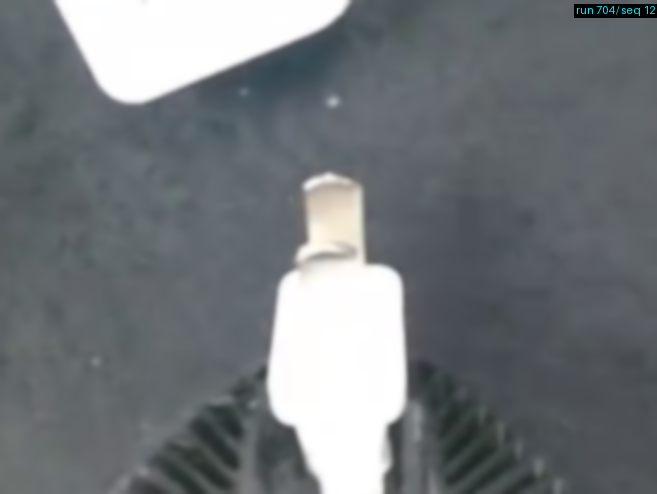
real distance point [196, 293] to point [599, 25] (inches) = 2.7
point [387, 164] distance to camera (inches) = 4.9
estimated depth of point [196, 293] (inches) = 5.3
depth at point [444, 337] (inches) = 5.3
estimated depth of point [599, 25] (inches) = 4.6
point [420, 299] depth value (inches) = 5.3
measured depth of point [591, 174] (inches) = 4.9
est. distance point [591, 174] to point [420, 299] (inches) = 1.2
